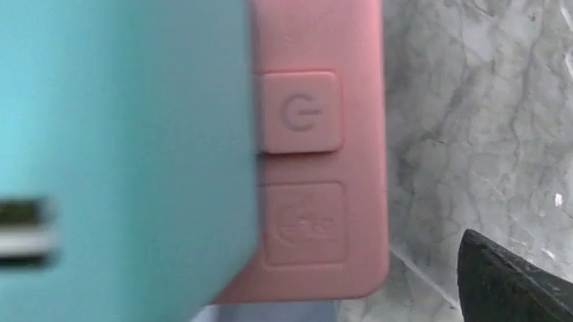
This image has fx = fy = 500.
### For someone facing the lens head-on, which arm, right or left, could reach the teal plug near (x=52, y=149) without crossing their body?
Right.

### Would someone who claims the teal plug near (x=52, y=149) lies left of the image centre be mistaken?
No.

